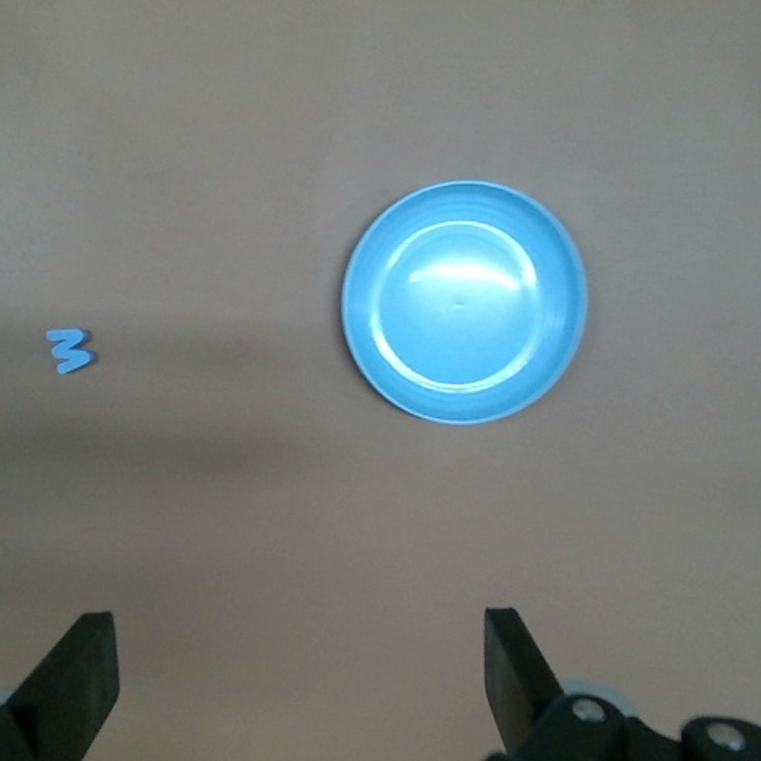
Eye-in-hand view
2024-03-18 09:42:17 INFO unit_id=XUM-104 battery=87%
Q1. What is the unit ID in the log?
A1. The unit ID is XUM-104.

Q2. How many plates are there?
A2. One plate

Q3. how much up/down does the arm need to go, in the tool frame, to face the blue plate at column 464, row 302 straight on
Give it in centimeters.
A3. up: 9.1 cm

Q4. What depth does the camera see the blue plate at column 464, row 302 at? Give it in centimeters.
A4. 52.9 cm

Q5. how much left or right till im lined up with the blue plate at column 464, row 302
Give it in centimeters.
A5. right: 11.8 cm

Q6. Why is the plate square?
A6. The plate isn't square; it's round.

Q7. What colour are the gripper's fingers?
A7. Black

